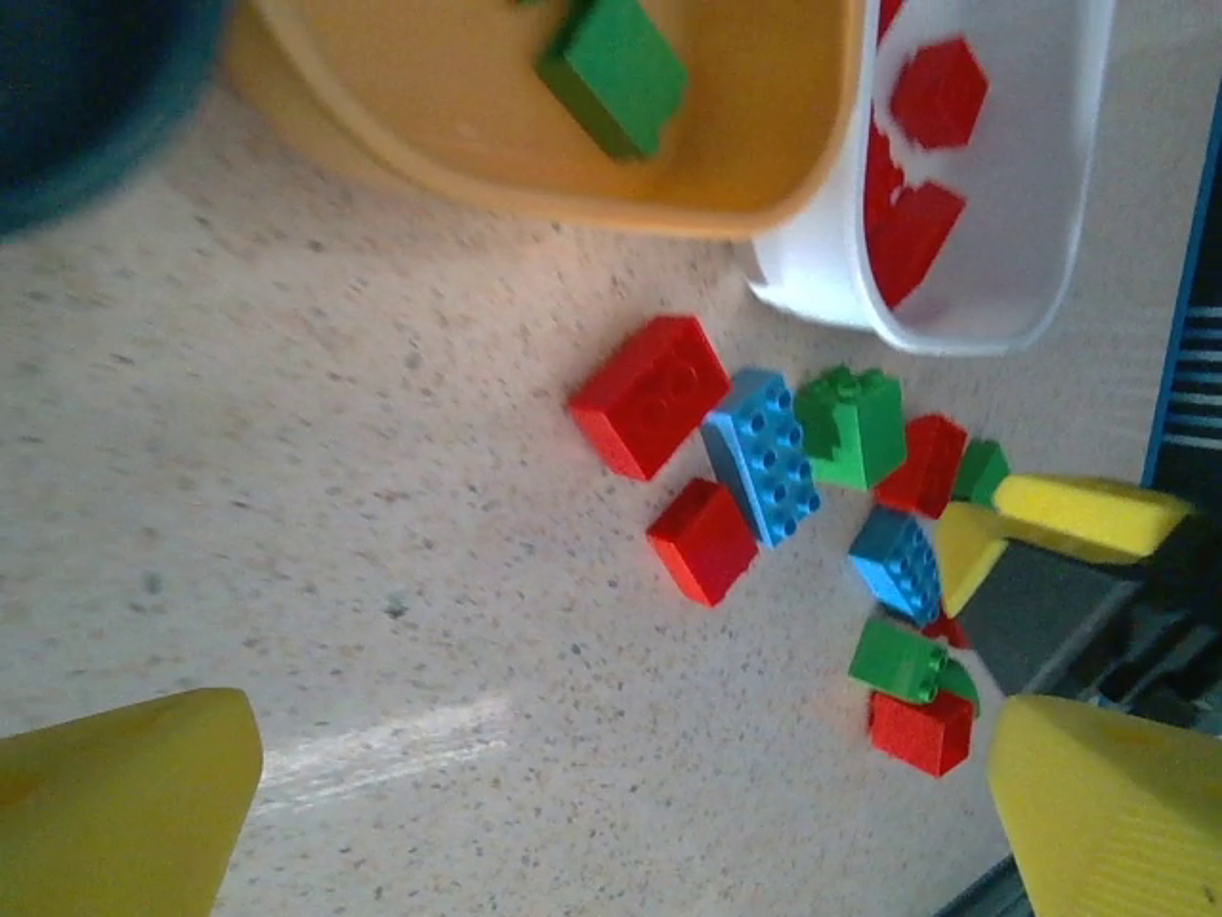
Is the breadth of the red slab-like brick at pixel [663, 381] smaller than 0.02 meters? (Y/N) N
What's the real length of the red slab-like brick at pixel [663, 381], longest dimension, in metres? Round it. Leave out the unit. 0.05
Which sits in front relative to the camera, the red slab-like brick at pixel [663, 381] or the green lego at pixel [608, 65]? green lego
